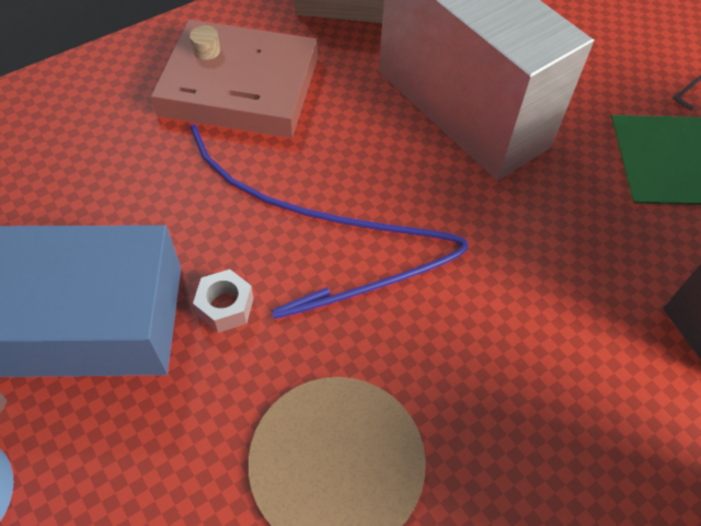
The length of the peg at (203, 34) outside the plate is 1.5 cm.
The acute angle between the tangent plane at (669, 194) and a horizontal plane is 0 degrees.
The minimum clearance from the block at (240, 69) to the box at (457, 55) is 5.2 cm.
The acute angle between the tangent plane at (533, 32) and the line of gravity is 90 degrees.
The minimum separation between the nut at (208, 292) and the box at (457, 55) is 19.6 cm.
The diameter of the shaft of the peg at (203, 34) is 2.1 cm.
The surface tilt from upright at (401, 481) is 90 degrees.
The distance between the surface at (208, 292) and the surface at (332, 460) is 13.0 cm.
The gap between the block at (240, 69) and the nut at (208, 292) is 13.2 cm.
